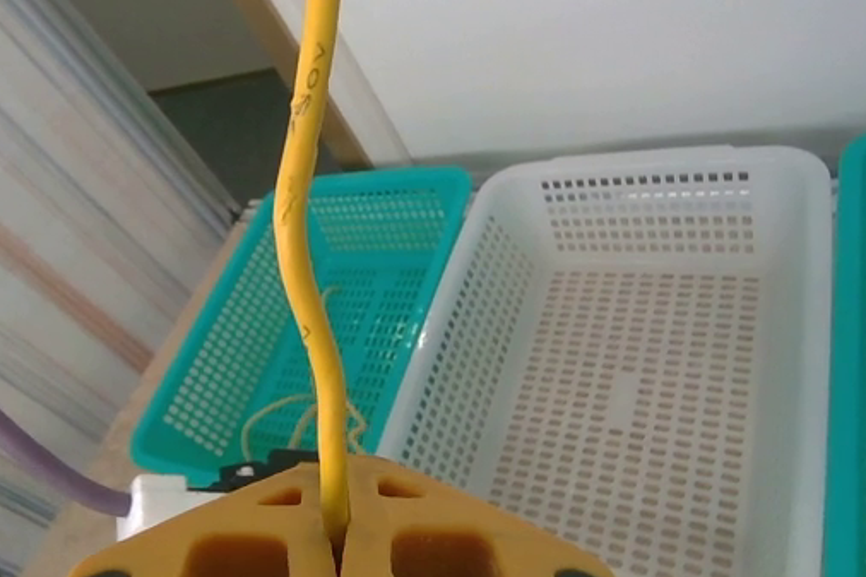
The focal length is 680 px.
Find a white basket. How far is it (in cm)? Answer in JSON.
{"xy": [618, 377], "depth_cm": 54.5}
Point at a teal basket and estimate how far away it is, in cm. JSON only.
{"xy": [382, 226], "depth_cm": 74.6}
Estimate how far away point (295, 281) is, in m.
0.075
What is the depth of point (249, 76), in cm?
318.3
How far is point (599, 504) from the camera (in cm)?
48.9
